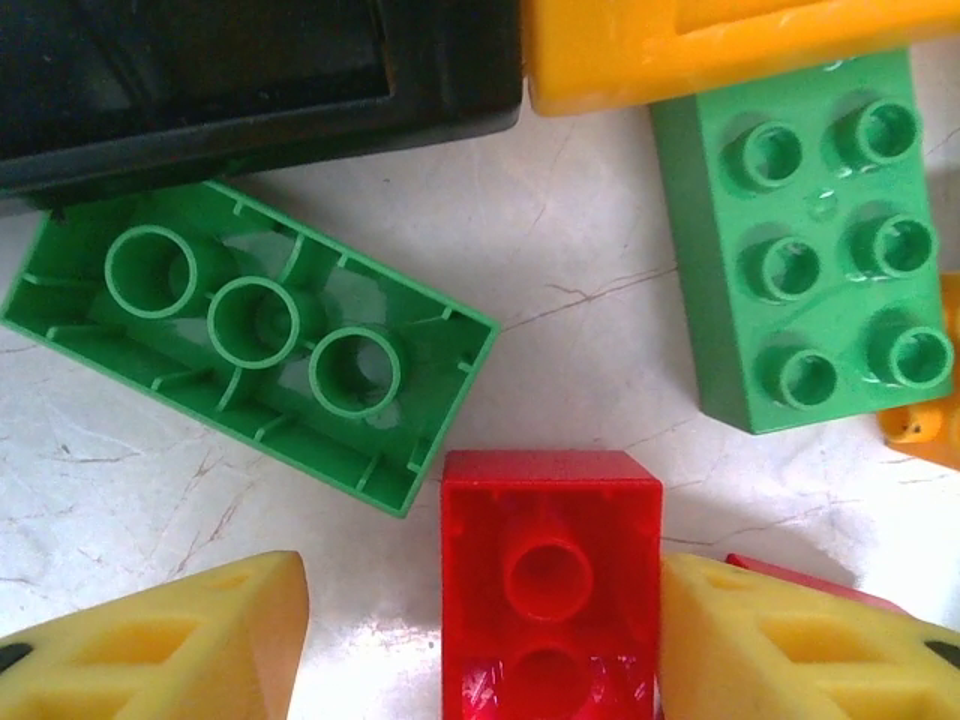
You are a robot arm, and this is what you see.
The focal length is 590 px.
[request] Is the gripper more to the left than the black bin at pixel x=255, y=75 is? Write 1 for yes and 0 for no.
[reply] 0
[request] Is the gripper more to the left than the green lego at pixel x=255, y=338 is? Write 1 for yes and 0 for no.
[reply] 0
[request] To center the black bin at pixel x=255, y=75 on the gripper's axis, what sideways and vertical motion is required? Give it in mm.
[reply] left: 25 millimeters; up: 72 millimeters
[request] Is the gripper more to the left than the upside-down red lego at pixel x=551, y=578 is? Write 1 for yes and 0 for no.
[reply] 1
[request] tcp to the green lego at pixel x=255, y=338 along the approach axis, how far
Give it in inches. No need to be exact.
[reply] approx. 1 inch
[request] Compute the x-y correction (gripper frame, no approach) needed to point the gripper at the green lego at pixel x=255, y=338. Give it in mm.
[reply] left: 37 millimeters; up: 32 millimeters
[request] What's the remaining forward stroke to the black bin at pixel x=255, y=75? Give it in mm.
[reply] approx. 6 millimeters
